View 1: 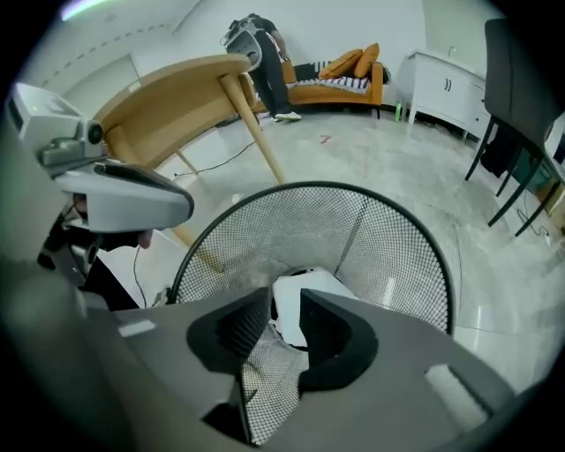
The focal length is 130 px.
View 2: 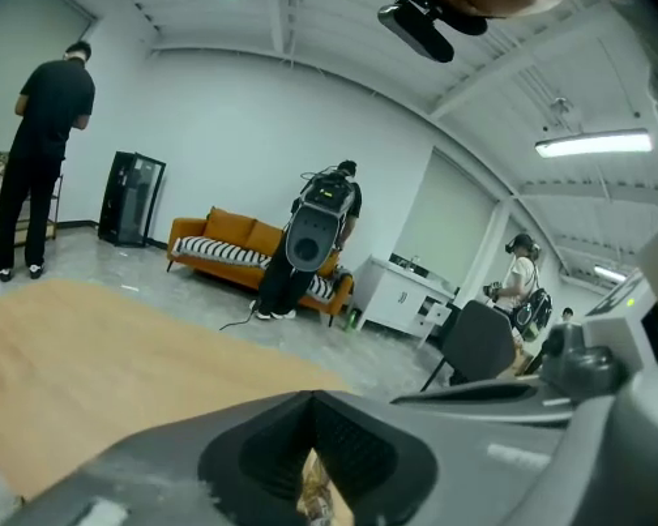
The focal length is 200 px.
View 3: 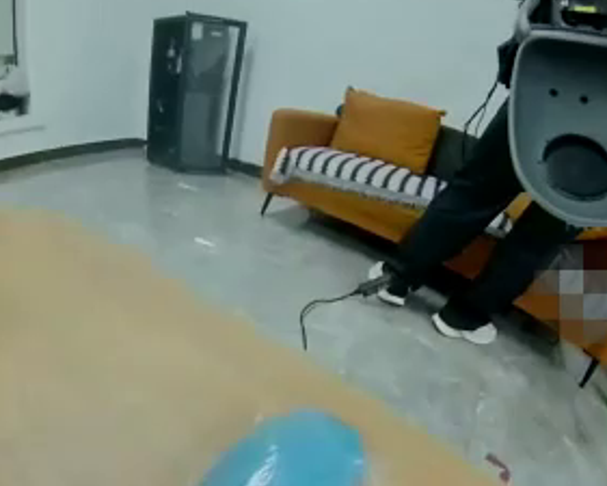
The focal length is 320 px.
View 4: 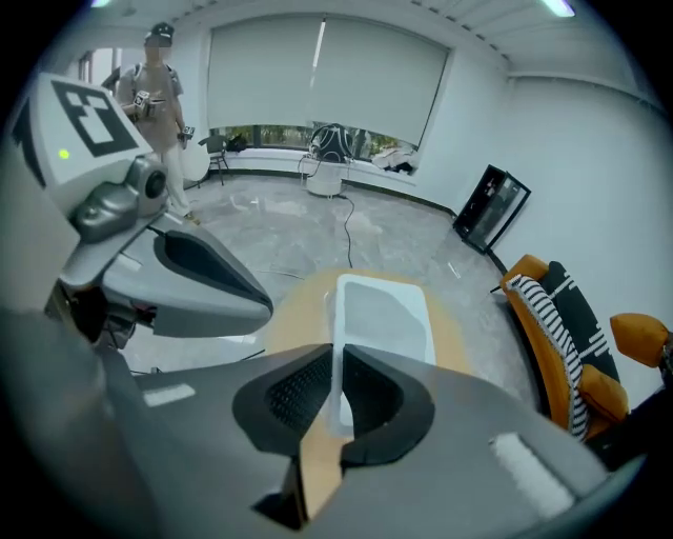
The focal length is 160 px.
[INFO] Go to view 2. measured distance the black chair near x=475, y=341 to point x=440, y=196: 218 centimeters
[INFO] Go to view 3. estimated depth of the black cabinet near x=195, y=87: 207 centimeters
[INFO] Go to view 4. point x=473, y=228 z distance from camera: 166 centimeters
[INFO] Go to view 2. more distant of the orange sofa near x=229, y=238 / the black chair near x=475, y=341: The orange sofa
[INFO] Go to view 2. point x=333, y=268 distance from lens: 200 centimeters
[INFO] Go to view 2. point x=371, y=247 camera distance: 238 centimeters
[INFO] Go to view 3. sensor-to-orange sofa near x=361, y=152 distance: 174 centimeters
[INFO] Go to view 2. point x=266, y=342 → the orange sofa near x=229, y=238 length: 119 centimeters
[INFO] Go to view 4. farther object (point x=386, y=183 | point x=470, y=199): Point x=386, y=183
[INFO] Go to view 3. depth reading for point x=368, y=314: 112 centimeters
